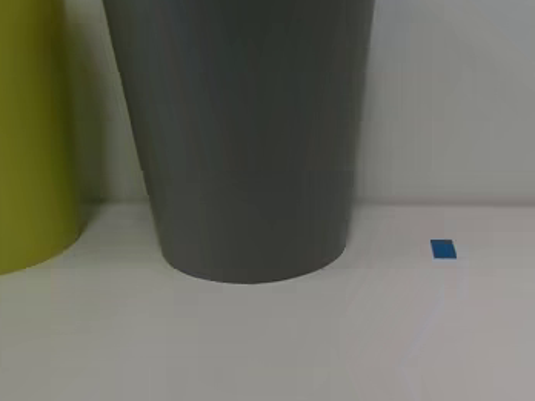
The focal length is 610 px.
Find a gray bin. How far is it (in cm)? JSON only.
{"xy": [243, 92], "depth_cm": 37.6}
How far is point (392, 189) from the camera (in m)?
0.600
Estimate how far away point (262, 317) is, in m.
0.406
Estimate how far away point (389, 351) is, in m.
0.371
